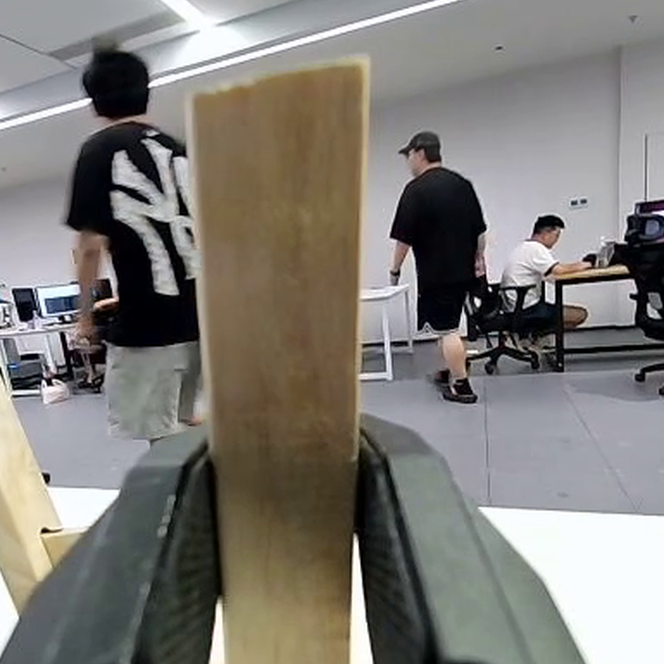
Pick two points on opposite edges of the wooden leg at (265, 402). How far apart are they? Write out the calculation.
Physical span: about 2.2 cm
Opposite edges: (210, 401), (357, 406)
Span in pixels = sqrt((357 - 210)^2 + (406 - 401)^2) = 147 px
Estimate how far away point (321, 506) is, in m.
0.080
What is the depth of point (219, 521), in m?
0.083
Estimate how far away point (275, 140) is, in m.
0.070
